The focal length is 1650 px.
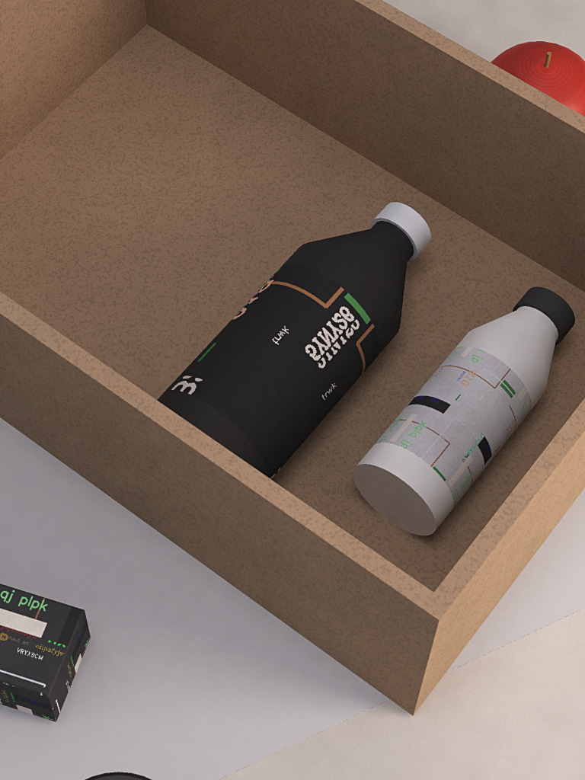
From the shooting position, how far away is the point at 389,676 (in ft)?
2.48

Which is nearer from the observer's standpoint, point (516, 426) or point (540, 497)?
point (540, 497)

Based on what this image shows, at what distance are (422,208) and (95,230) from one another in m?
0.18

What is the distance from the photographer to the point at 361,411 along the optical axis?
85.3 cm

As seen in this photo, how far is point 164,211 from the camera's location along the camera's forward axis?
91.3 centimetres

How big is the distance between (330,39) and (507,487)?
0.838ft

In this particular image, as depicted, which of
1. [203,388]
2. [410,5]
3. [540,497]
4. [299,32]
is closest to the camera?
[540,497]

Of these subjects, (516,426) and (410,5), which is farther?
(410,5)

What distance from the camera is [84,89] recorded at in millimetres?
955

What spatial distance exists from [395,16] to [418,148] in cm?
8.6

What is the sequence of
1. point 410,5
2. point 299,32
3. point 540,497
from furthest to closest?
1. point 410,5
2. point 299,32
3. point 540,497

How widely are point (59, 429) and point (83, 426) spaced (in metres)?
0.03

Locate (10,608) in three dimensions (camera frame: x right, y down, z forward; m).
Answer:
(-0.130, 0.101, 0.759)

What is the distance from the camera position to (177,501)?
769 mm

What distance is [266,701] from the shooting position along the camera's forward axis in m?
0.78

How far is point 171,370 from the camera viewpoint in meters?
0.86

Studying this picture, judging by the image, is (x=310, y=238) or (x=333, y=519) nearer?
(x=333, y=519)

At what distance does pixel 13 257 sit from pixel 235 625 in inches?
9.66

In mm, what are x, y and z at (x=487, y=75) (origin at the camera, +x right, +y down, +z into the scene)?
(97, -156, 816)

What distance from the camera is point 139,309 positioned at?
0.88 meters

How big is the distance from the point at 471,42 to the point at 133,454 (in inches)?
14.70

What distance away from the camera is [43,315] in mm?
877

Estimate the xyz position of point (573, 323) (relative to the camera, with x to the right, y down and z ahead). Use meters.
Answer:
(0.146, -0.035, 0.852)
